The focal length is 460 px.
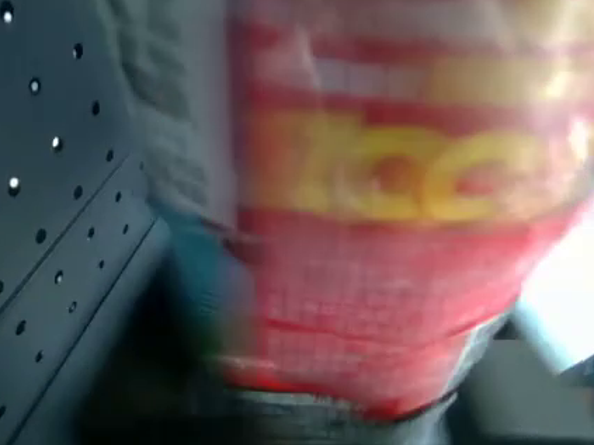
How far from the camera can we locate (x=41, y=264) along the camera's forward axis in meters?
0.17

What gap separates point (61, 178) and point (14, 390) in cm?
8.4

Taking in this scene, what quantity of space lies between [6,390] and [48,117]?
0.10 meters

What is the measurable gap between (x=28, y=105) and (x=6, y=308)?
71mm

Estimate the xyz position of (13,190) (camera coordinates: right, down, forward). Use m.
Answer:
(-0.095, -0.011, 0.149)

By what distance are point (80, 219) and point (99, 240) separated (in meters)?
0.02

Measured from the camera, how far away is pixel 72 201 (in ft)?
0.59

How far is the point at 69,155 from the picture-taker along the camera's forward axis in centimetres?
17.2

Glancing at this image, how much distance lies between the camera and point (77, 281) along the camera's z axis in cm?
19.7

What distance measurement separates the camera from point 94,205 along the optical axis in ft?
0.64

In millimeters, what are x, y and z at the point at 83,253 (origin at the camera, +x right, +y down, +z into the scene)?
(-94, 14, 197)

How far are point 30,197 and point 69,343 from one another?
0.08 meters

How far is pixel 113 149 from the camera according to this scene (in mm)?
204

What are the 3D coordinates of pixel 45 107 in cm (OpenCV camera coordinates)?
(-8.8, -4.0, 15.6)

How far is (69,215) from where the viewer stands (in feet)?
0.59

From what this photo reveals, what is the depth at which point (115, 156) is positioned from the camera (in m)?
0.21

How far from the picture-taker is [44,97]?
0.508ft
